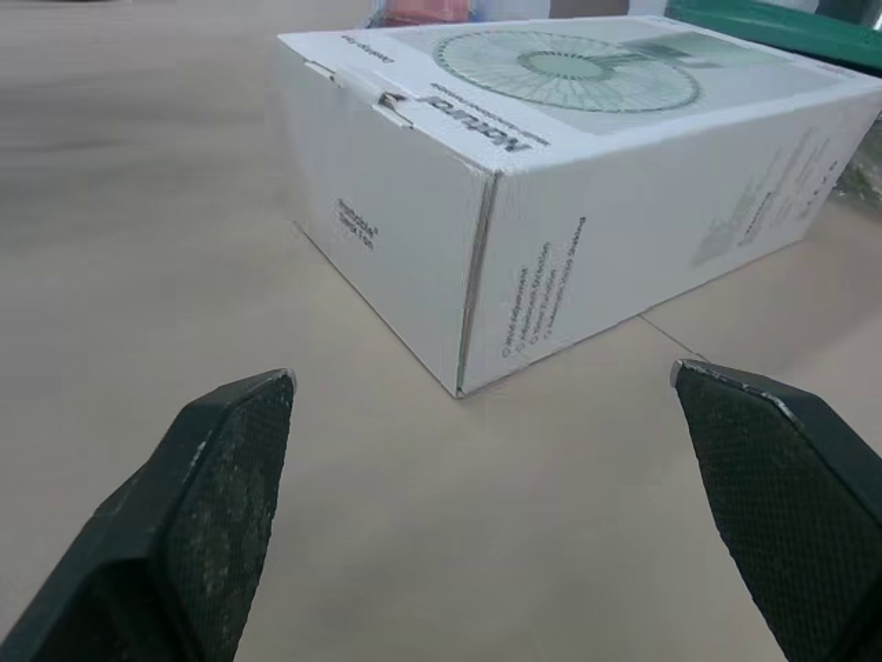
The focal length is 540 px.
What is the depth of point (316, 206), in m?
0.243
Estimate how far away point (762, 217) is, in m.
0.260
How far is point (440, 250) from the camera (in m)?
0.173
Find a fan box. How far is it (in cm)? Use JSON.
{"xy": [578, 179], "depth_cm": 16.3}
